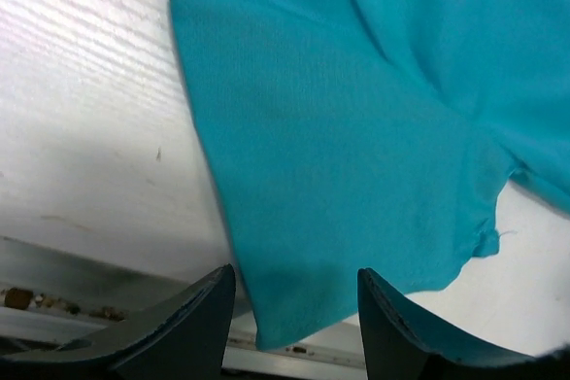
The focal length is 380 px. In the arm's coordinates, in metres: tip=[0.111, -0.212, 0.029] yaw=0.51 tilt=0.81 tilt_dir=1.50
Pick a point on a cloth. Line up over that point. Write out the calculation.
Cloth: at (367, 120)
Where the gripper would land: (283, 265)
Error right in the image: about 0.040 m
Error up in the image: about 0.059 m
Image right, in the arm's axes = (cos(yaw), sin(yaw)) = (cos(0.51), sin(0.51)) = (0.873, 0.488)
Image up, in the arm's axes = (-sin(yaw), cos(yaw)) = (-0.488, 0.873)
Move = error right * image right + error up * image up = 0.040 * (0.873, 0.488) + 0.059 * (-0.488, 0.873) = (0.006, 0.071) m
New position = tip + move = (0.111, -0.212) + (0.006, 0.071) = (0.117, -0.141) m
Length of the move = sqrt(0.006^2 + 0.071^2) = 0.071 m
Lined up before the move (within 0.02 m)? 0.071 >= 0.02, so no
